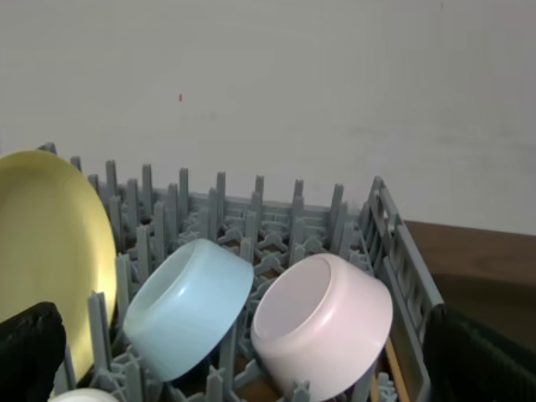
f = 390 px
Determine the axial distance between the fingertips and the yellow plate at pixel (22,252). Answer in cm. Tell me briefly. 17.3 cm forward.
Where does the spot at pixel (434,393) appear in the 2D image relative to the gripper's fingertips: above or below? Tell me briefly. The spot at pixel (434,393) appears below the gripper's fingertips in the 2D image.
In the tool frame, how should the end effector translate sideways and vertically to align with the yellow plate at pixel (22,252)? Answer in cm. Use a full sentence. It's 16.6 cm left and 10.2 cm down in the gripper's frame.
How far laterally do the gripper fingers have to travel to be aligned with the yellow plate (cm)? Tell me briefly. That's 16.6 cm left.
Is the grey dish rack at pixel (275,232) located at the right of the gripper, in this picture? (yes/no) yes
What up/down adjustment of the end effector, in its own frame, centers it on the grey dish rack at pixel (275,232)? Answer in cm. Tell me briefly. The gripper should go 21.4 cm down.
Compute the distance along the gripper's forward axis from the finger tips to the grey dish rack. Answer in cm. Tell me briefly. Something like 38.0 cm.
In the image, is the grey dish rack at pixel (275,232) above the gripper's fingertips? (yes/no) Yes.
